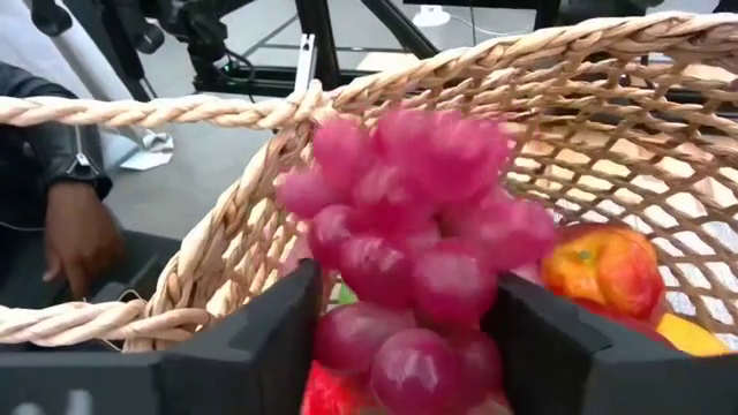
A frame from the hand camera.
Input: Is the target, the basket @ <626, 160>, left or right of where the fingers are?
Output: right
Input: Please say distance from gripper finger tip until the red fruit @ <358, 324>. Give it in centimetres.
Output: 2.4 centimetres
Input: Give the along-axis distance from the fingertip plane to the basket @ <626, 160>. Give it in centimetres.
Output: 15.5 centimetres
